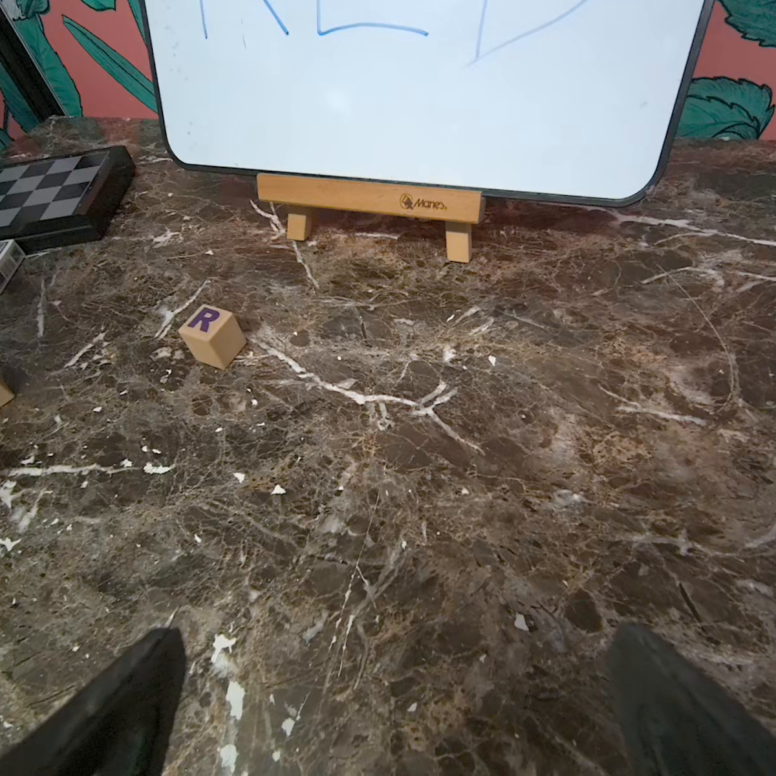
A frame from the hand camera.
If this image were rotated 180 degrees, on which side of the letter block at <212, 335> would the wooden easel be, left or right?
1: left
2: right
1
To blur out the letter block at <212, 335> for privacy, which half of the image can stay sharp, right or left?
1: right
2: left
1
